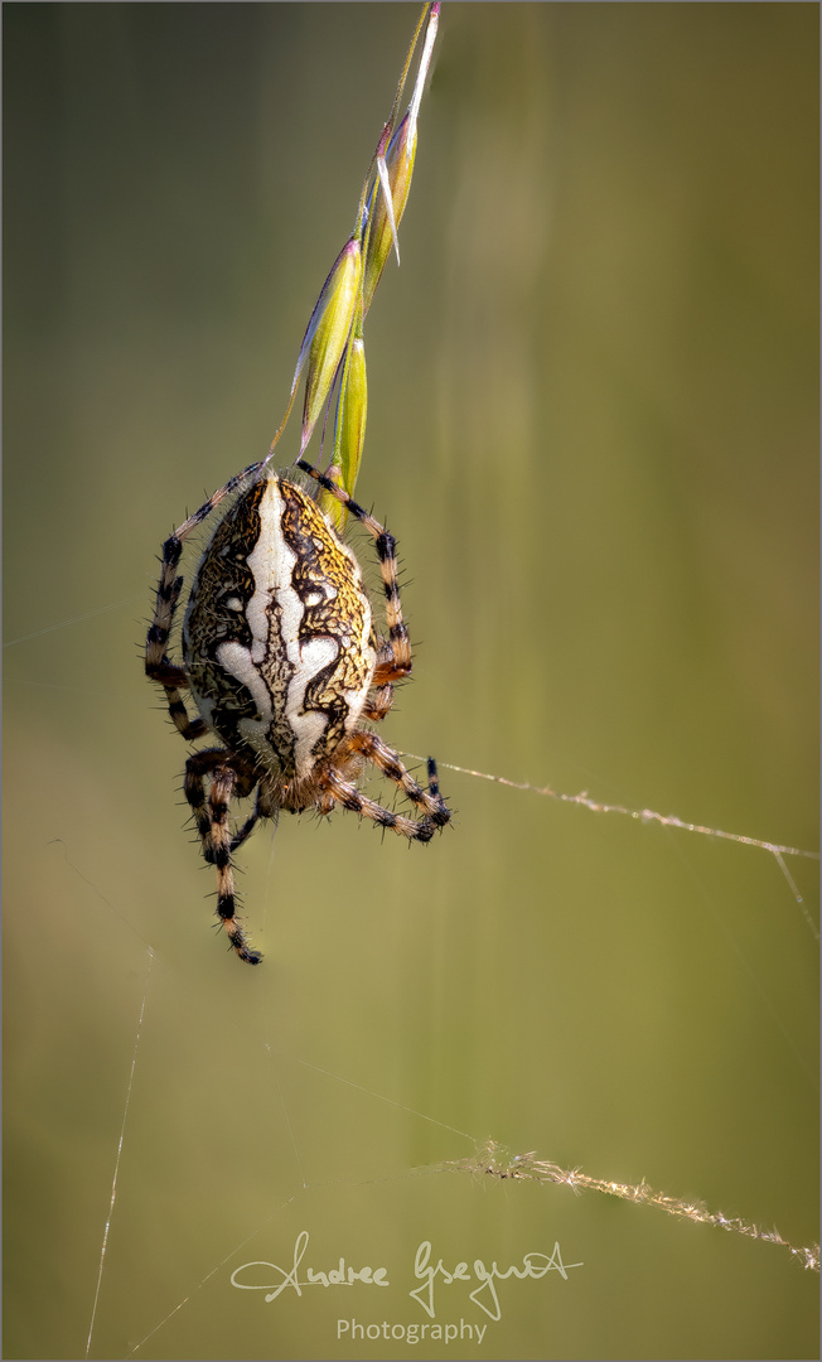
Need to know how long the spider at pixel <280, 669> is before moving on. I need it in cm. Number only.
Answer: 1.8
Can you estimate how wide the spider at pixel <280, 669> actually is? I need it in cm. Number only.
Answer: 0.9
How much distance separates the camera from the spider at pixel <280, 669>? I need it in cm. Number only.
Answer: 3.3
